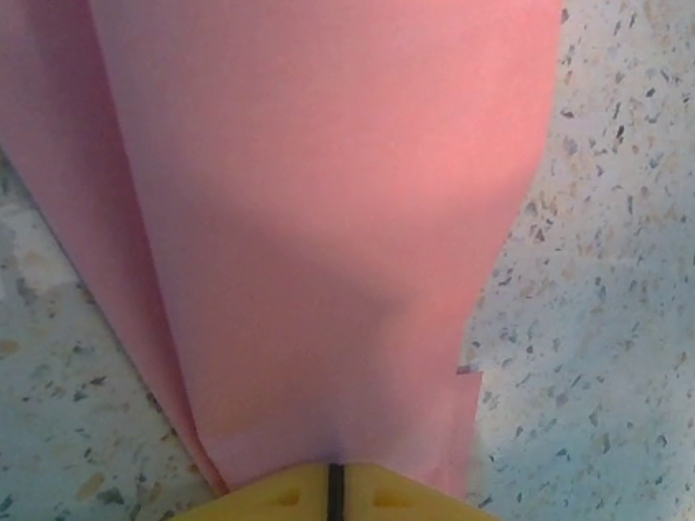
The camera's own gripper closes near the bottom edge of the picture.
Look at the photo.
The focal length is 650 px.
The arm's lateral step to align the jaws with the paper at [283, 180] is 0.6cm to the left.
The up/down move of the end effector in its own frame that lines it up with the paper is 4.8cm up.
